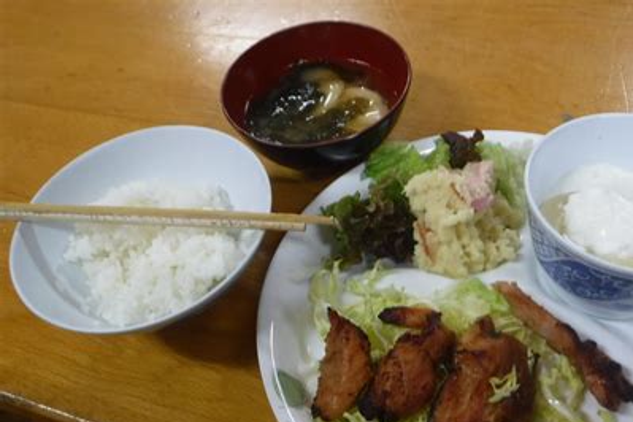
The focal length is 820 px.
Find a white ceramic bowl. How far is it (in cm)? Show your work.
Location: (118, 170)
Edge pixels: (16, 287), (238, 141)
Size in pixels = √((238 − 16)² + (287 − 141)²) = 266 px
True size ≈ 13.4 cm
Depth = focal length × true size ÷ size in pixels = 820 × 13.4 ÷ 266 = 41.3 cm
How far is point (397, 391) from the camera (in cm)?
33.6
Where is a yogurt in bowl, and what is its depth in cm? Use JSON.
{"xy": [624, 219], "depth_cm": 34.8}
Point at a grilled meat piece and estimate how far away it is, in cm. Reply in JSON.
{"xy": [573, 349], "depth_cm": 35.2}
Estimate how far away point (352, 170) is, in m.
0.414
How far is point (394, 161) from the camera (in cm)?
40.6
